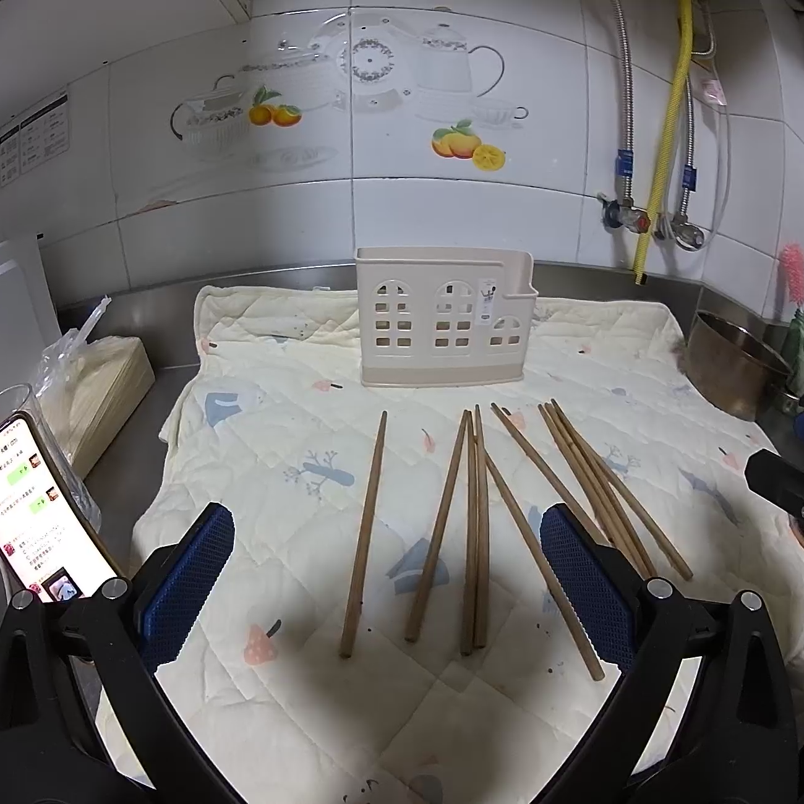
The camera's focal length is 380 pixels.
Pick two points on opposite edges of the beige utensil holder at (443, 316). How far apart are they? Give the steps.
Real span ~ 15.6 cm
Edge pixels: (445, 247), (447, 385)
Span in the image = sqrt((447 - 445)**2 + (385 - 247)**2) = 138 px
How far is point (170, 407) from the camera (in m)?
0.410
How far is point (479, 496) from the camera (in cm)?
28.4
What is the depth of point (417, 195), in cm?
43.5
